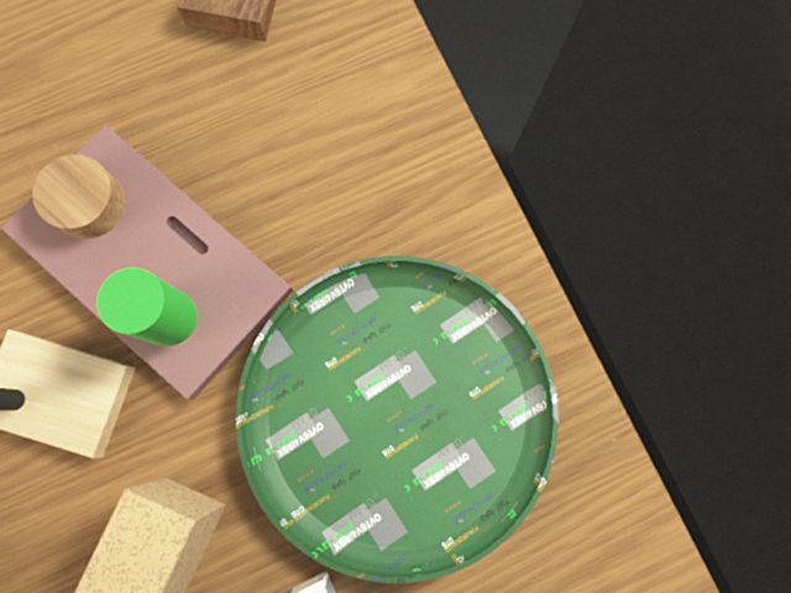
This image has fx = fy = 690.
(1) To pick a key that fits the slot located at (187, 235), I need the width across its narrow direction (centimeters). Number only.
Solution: 0.6
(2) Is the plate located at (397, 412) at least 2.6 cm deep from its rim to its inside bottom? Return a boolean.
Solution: false
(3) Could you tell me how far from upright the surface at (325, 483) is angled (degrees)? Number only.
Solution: 90
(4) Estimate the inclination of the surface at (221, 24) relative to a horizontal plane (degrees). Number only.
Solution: 90
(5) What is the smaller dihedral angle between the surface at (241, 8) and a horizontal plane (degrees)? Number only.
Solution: 22
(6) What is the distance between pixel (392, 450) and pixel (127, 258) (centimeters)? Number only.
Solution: 16.6
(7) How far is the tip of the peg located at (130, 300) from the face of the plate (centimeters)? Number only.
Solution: 5.3
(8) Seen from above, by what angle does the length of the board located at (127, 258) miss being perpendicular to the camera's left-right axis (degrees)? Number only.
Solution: 53
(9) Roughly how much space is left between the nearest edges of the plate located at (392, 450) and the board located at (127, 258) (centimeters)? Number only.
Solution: 0.5
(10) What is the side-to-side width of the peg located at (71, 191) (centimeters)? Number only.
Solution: 3.8
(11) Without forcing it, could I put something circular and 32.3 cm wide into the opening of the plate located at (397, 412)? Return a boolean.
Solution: false
